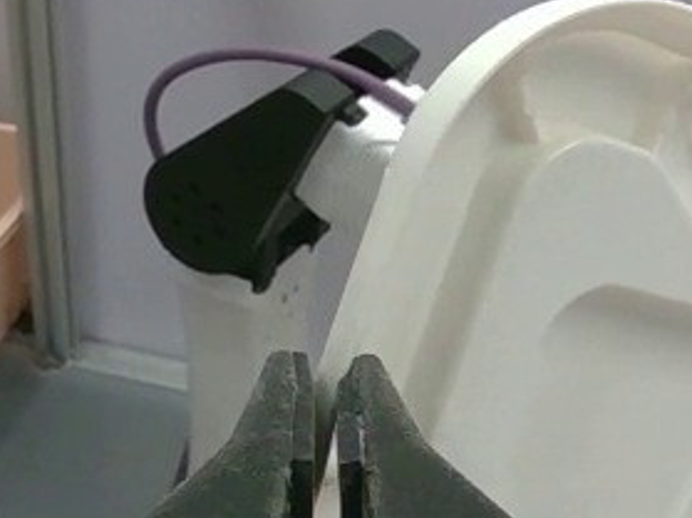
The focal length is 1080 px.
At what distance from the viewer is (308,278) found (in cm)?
55.6

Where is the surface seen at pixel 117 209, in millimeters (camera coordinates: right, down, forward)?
(-197, -43, 926)

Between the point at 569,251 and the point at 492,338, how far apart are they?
0.018 metres

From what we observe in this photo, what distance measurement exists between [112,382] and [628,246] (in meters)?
0.833

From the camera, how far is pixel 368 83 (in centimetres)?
47.6

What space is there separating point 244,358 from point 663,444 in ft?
1.242

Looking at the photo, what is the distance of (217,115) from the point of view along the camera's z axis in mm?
857

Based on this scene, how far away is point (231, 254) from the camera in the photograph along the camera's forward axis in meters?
0.504

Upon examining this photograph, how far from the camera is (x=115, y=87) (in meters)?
0.866

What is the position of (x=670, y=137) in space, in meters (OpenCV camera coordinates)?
(0.051, -0.019, 0.168)

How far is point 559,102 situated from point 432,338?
0.130ft

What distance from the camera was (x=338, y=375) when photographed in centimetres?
13.5

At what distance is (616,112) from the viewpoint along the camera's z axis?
163mm

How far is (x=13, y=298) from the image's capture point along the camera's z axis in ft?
3.127

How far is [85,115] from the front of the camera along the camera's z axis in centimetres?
88.7

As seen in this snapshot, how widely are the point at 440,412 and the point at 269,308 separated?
0.377 m

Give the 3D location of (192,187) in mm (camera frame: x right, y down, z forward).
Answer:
(-70, -33, 490)

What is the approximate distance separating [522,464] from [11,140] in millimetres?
930
